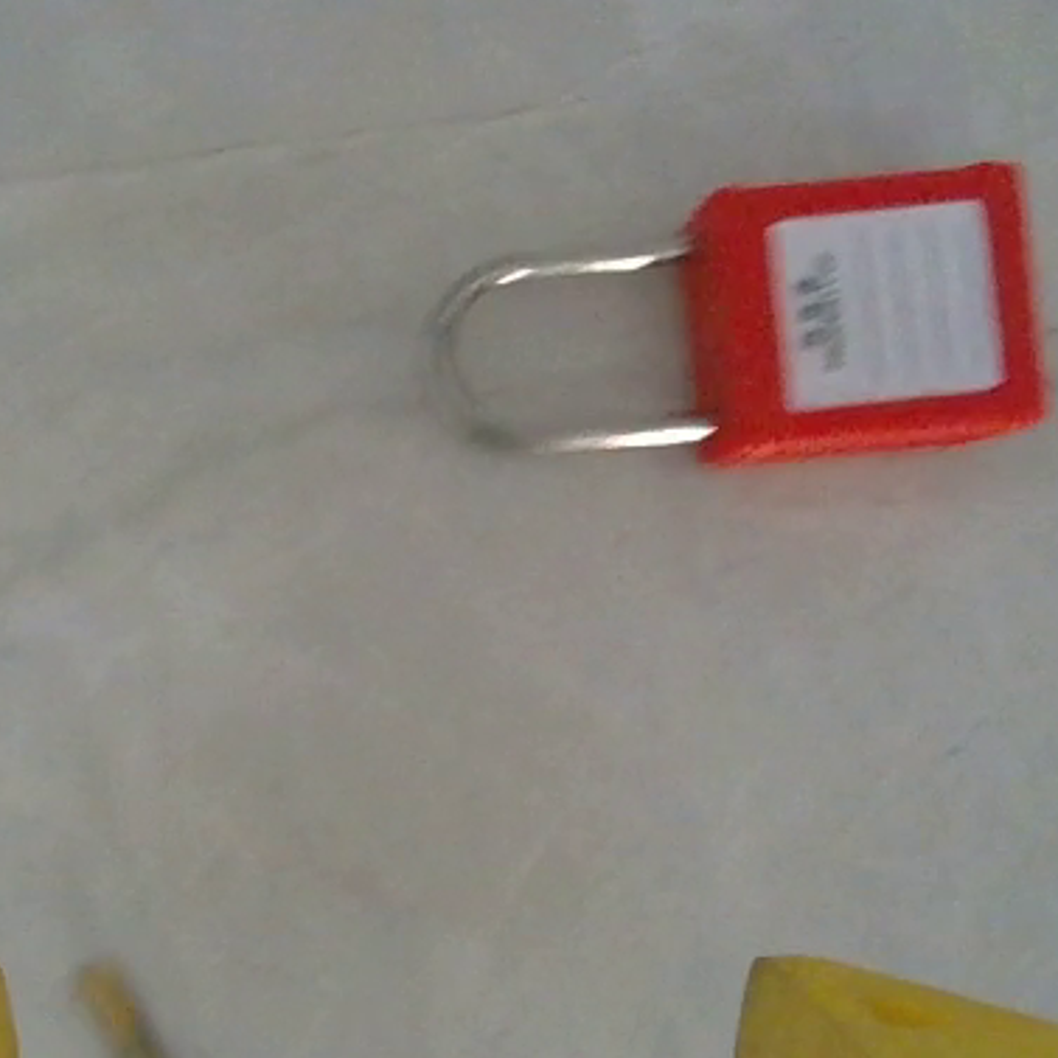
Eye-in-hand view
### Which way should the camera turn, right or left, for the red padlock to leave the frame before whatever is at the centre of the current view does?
Left

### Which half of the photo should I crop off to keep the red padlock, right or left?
Left

